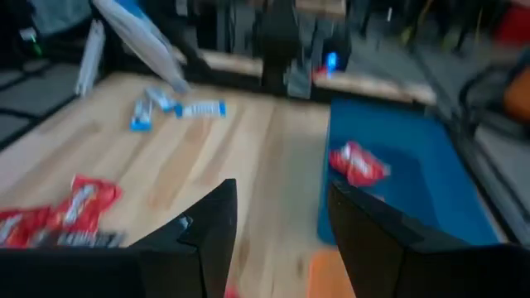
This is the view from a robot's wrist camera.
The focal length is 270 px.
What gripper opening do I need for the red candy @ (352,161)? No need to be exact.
7 cm

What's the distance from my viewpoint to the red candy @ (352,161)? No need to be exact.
42 cm

